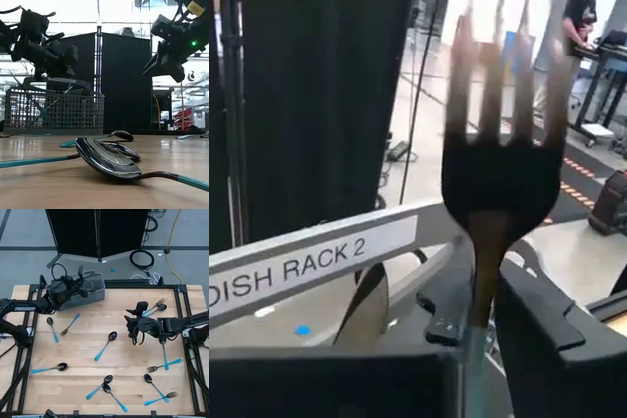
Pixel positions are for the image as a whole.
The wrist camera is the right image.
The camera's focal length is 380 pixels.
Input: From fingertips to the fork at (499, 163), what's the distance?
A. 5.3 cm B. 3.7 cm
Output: B
